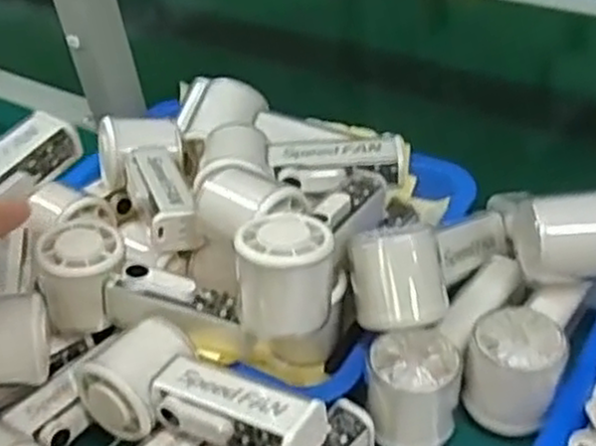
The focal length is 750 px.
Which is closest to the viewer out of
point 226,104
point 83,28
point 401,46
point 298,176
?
point 298,176

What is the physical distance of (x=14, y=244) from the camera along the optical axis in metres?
0.555

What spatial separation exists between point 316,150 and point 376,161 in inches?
1.78

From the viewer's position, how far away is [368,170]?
54.7 cm

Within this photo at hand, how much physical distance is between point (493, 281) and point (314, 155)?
15.9cm

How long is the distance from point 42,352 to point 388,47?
75.6cm

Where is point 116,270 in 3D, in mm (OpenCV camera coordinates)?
(-119, 32, 494)

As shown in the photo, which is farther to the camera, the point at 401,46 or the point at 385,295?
the point at 401,46

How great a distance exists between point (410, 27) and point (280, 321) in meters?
0.696

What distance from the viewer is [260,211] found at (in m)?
0.468

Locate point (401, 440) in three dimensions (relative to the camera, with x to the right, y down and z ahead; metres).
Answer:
(0.063, 0.134, 0.455)

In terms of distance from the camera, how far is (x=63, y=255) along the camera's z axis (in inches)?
19.14

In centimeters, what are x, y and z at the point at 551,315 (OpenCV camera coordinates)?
(15.8, 5.8, 46.4)

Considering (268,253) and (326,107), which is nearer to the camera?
(268,253)

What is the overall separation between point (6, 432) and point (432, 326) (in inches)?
10.64

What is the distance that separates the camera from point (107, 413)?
454mm

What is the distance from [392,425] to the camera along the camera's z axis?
0.450 meters

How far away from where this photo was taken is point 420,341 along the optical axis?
45.8 cm

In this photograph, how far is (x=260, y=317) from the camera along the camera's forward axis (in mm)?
442

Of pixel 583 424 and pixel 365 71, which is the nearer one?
pixel 583 424

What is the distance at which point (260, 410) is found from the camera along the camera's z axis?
16.31 inches

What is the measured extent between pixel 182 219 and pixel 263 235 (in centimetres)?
9.5

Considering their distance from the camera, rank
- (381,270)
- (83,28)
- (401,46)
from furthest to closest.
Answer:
(401,46) > (83,28) > (381,270)
